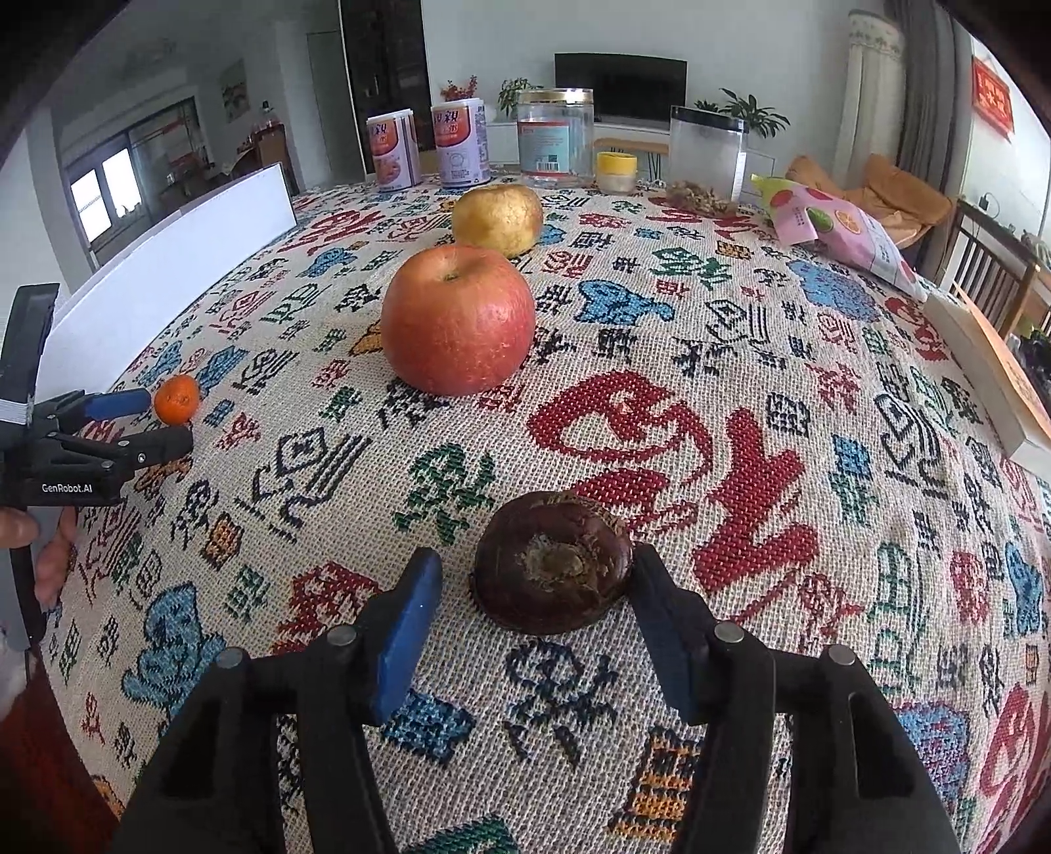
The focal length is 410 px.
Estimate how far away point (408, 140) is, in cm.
40.8
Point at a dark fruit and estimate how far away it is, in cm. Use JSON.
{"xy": [552, 558], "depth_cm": 10.3}
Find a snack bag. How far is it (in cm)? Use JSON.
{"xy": [805, 215], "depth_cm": 26.3}
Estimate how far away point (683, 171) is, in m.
0.329
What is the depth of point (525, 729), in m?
0.093
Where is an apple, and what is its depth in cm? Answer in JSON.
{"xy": [458, 318], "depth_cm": 14.1}
